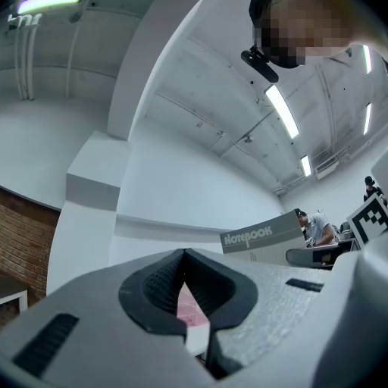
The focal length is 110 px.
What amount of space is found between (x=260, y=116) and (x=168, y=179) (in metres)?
2.245

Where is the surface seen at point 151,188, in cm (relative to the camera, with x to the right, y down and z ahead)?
(-42.7, -4.9, 109.1)

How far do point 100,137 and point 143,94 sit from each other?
21.10 inches

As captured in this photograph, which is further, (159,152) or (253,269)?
(159,152)

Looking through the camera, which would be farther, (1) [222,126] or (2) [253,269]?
(1) [222,126]

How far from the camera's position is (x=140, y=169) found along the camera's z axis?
1.118 meters

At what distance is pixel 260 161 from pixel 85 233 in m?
3.862

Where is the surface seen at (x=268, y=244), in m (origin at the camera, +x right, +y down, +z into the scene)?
(0.166, 0.112, 0.222)

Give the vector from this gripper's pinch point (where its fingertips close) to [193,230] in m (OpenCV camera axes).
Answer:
(-0.005, 0.384, 1.241)

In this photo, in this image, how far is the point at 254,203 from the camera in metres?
2.543

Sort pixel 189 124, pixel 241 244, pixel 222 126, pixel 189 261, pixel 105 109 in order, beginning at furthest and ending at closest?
pixel 222 126 → pixel 189 124 → pixel 105 109 → pixel 241 244 → pixel 189 261

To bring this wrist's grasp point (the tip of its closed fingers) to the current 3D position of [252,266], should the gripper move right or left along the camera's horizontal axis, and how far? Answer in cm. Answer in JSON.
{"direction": "right", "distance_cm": 4.8}

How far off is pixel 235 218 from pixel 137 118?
192.1cm

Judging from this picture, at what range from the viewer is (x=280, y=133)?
225.8 cm

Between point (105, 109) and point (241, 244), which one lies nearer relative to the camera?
point (241, 244)

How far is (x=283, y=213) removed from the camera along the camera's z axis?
13.889 ft

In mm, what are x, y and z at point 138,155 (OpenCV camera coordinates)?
(-633, -444, 1182)

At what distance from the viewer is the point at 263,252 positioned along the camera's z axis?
225mm

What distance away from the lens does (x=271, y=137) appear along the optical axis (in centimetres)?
239.0

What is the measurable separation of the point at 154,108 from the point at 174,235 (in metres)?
1.909

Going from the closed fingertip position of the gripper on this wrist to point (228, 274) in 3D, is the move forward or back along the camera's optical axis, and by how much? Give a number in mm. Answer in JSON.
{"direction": "back", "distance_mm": 44}

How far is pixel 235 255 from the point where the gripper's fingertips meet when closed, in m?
0.224

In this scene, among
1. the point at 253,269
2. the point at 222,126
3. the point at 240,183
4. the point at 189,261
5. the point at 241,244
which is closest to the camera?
the point at 253,269

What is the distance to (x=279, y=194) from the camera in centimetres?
459.7

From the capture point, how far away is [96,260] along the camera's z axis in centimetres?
53.1

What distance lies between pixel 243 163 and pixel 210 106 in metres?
1.608

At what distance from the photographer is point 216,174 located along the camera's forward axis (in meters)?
2.065
